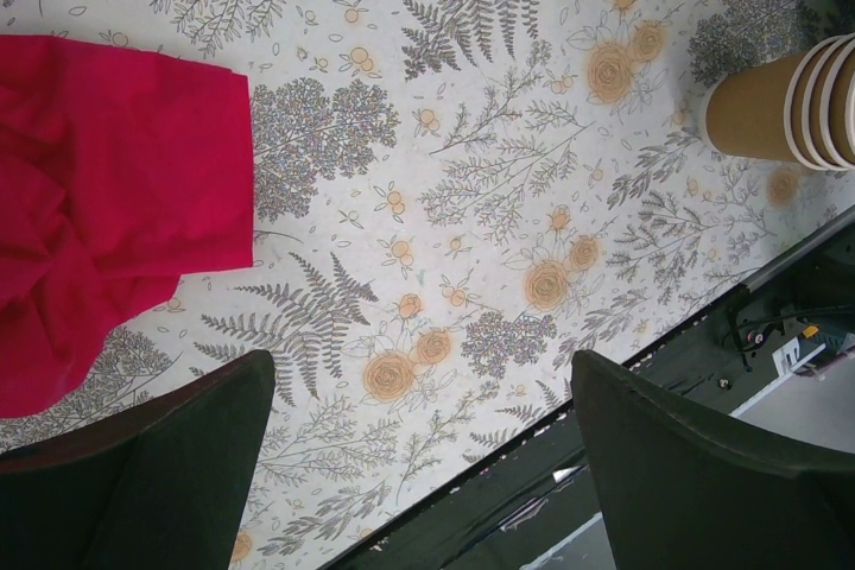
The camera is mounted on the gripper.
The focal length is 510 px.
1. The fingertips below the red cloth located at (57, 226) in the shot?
Yes.
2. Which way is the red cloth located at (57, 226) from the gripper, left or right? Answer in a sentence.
To line up with the red cloth, the gripper must shift left.
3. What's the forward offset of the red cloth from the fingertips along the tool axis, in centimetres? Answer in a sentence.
Ignoring sideways offset, the red cloth is ahead of the fingertips along the approach axis by 12.8cm.
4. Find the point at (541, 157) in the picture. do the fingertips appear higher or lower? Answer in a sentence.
In the picture, the fingertips appear lower than the point at (541, 157).
